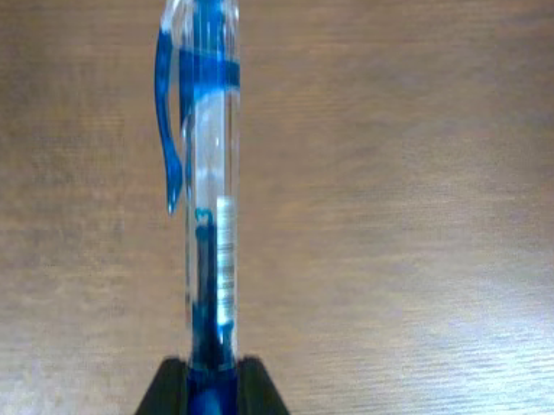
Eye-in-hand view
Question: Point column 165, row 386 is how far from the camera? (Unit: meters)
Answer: About 0.076 m.

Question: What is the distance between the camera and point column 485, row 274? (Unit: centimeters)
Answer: It's about 17.4 cm away.

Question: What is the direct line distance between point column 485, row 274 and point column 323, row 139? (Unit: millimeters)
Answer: 74 mm

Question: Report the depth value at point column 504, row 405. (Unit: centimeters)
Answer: Depth: 17.8 cm.

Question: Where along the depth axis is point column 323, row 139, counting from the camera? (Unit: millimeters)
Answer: It's 166 mm away.

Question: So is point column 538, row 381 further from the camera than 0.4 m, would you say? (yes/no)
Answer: No

